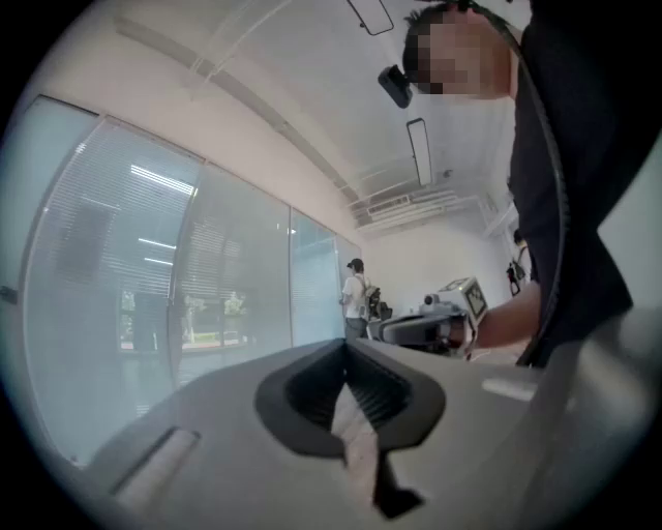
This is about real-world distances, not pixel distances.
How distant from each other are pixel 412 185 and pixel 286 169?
7.835ft

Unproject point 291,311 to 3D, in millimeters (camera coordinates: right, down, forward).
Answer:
(-440, 478, 1474)

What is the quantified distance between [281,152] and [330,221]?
1.244 metres

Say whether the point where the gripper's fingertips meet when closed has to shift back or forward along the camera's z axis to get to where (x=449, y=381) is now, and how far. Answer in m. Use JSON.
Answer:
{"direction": "back", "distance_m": 0.059}

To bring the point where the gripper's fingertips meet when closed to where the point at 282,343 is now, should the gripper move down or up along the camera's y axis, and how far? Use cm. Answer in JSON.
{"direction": "down", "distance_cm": 68.9}

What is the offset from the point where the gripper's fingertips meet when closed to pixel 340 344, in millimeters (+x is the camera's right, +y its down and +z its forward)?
(-4, 2, -10)

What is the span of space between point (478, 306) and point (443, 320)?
7.7 cm

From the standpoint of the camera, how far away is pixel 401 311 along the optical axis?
286.7cm

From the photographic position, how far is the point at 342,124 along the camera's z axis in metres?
1.699

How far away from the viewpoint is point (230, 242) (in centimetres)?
108.7

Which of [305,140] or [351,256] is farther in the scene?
[351,256]

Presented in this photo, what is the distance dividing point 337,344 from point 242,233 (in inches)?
54.39

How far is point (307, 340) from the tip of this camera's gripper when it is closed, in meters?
1.679

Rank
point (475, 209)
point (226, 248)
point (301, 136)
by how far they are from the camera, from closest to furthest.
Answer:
point (226, 248), point (301, 136), point (475, 209)

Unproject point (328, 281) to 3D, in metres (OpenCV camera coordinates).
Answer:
(-0.100, 0.252, 2.135)

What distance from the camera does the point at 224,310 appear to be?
3.147 ft

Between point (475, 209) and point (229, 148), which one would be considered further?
point (475, 209)

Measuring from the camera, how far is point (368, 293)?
175.9 centimetres

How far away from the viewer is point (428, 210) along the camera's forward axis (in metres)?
2.618

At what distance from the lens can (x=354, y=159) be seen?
229.4cm

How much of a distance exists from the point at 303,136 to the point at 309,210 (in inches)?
41.93

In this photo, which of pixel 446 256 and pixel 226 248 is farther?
pixel 446 256

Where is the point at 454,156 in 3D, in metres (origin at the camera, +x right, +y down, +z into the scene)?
(1.940, -1.734, 1.887)

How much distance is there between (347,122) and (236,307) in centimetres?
247.4

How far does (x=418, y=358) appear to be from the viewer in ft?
0.236

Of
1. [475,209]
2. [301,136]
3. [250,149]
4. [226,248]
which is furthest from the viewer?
[475,209]

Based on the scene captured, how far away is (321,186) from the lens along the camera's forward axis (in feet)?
8.055
